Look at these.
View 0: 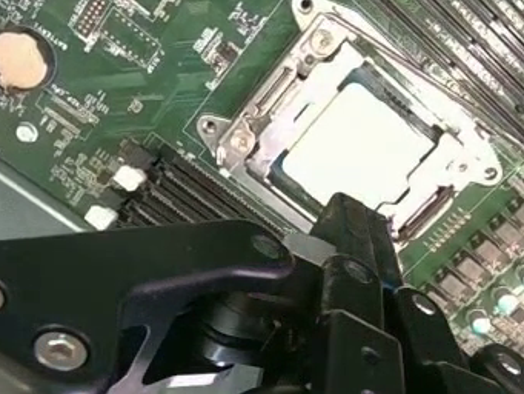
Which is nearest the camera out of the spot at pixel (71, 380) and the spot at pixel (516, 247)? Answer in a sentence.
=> Comparing the spot at pixel (71, 380) and the spot at pixel (516, 247), the smaller distance from the camera belongs to the spot at pixel (71, 380).
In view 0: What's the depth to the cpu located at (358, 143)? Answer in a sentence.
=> Looking through the camera, the cpu located at (358, 143) is about 0.228 m away.
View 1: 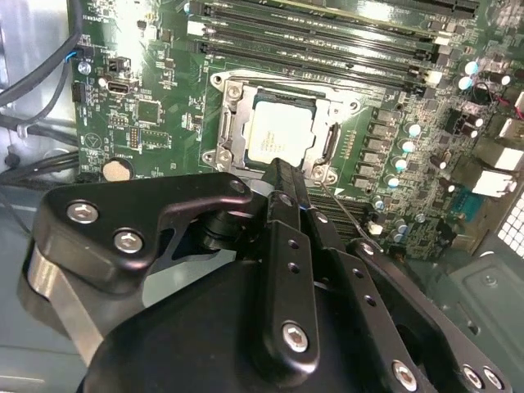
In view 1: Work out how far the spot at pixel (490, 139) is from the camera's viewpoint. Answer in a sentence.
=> The distance from the camera to the spot at pixel (490, 139) is 0.225 m.
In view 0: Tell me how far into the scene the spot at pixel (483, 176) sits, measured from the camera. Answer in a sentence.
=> Looking through the camera, the spot at pixel (483, 176) is about 0.236 m away.
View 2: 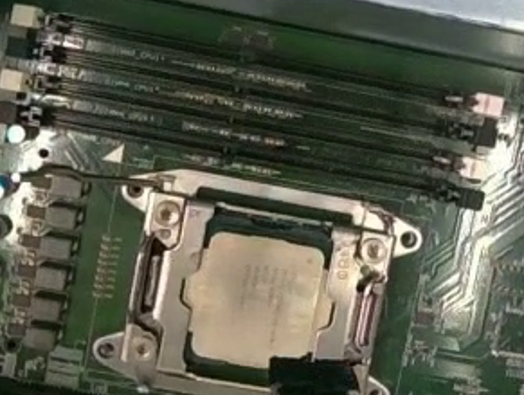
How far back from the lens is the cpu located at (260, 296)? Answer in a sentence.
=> The distance between the lens and the cpu located at (260, 296) is 0.243 m.
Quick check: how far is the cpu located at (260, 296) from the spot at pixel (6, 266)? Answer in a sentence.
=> Measured point to point, the cpu located at (260, 296) and the spot at pixel (6, 266) are 0.087 m apart.
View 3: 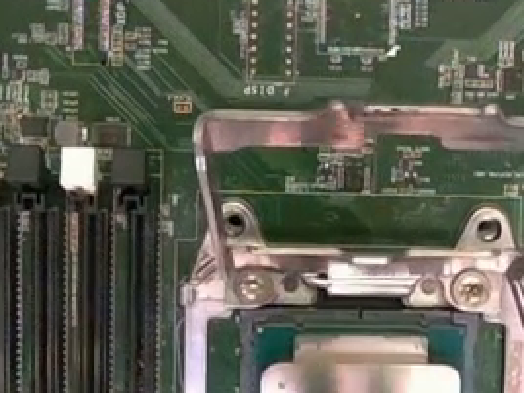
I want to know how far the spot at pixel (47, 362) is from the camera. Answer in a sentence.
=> Along the camera's viewing axis, the spot at pixel (47, 362) is 0.174 m out.
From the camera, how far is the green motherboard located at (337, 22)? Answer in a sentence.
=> The green motherboard located at (337, 22) lies at roughly 0.167 m from the camera.
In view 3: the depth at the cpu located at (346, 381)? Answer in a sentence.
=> Seen from the camera, the cpu located at (346, 381) lies at a depth of 0.166 m.
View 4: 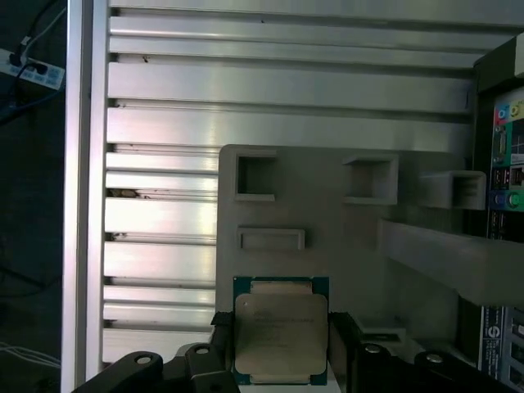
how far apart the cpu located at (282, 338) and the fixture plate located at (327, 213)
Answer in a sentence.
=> The actual distance between the cpu located at (282, 338) and the fixture plate located at (327, 213) is close to 0.156 m.
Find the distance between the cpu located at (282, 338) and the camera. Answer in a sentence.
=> Judging by eye, the cpu located at (282, 338) is 0.143 m from the camera.
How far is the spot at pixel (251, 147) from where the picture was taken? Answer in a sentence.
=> The picture puts the spot at pixel (251, 147) at a depth of 0.279 m.
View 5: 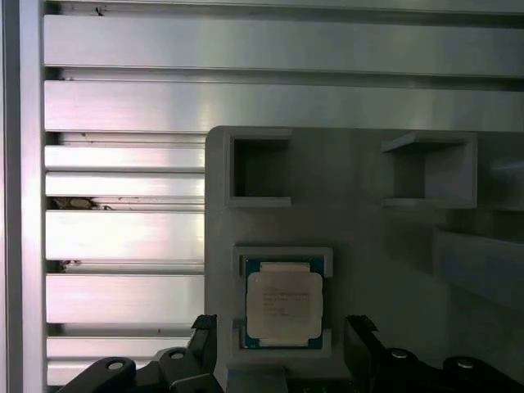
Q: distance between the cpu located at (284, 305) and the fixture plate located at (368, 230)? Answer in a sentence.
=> The real-world distance between the cpu located at (284, 305) and the fixture plate located at (368, 230) is approximately 0.069 m.
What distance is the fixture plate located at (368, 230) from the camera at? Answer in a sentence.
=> The distance between the lens and the fixture plate located at (368, 230) is 0.198 m.
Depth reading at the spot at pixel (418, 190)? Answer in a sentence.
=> Measured from the camera, the spot at pixel (418, 190) is 0.198 m away.
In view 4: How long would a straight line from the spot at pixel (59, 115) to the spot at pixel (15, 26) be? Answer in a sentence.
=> The direct distance between the spot at pixel (59, 115) and the spot at pixel (15, 26) works out to 0.328 m.
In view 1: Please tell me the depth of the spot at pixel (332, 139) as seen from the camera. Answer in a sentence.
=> Relative to the camera, the spot at pixel (332, 139) sits at a depth of 0.232 m.
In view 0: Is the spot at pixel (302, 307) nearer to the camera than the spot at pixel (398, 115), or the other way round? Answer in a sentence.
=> In the depth comparison of the spot at pixel (398, 115) and the spot at pixel (302, 307), the closer one is the spot at pixel (302, 307).
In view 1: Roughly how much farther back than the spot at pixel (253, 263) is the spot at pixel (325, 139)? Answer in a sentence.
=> With the spot at pixel (253, 263) set to zero depth, the spot at pixel (325, 139) sits at 0.140 m.
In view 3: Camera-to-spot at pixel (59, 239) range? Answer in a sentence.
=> The spot at pixel (59, 239) lies at roughly 0.170 m from the camera.
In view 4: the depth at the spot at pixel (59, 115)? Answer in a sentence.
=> Looking through the camera, the spot at pixel (59, 115) is about 1.095 m away.
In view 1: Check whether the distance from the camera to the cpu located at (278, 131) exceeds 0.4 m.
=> No
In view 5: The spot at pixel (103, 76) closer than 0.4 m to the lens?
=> Yes
